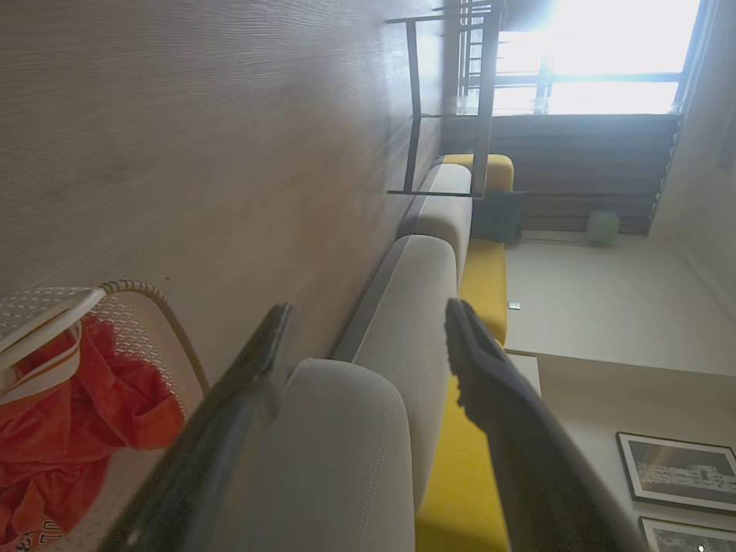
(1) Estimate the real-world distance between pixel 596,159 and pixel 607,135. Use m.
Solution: 0.26 m
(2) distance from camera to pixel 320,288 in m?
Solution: 1.16 m
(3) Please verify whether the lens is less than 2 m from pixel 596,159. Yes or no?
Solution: no
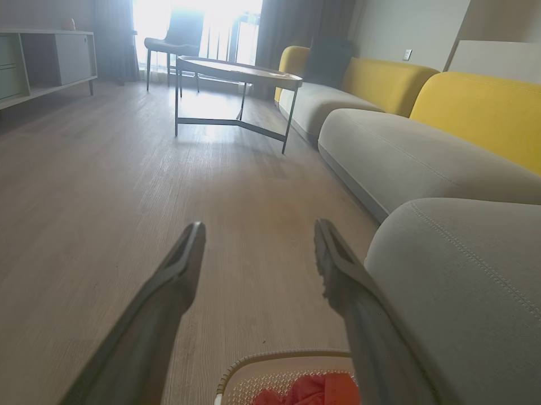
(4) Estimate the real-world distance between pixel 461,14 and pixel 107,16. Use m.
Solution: 3.52 m
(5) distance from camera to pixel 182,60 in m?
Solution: 1.61 m
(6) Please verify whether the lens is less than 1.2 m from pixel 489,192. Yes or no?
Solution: yes
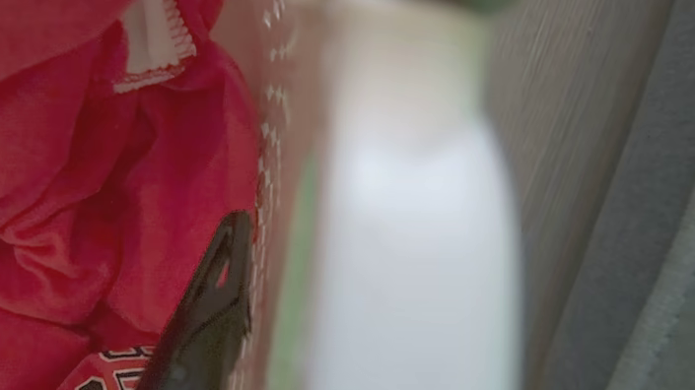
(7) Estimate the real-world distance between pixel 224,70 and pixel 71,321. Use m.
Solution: 0.09 m
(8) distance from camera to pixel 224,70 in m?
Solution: 0.13 m
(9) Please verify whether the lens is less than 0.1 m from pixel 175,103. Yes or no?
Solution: no
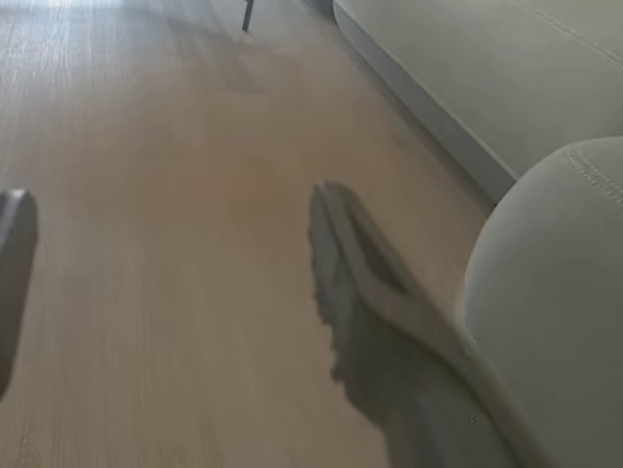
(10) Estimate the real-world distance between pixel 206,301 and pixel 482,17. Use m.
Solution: 0.72 m
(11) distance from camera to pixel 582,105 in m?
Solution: 1.02 m
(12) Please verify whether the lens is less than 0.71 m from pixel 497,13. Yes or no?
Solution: no
